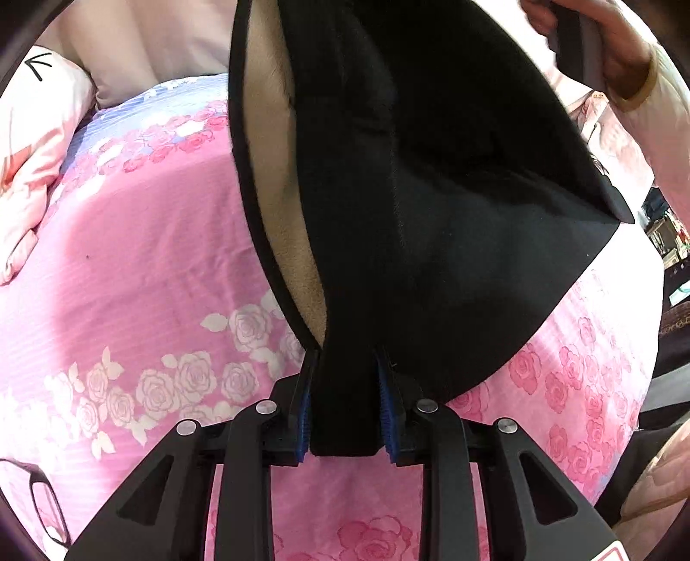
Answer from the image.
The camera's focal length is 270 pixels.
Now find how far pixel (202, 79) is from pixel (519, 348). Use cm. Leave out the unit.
51.2
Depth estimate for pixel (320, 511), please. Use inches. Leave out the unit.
3.5
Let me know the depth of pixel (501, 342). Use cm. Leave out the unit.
14.3
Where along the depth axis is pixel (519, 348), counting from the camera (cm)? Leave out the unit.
14.7
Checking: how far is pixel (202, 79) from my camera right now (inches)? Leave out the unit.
10.7
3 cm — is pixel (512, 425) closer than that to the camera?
no
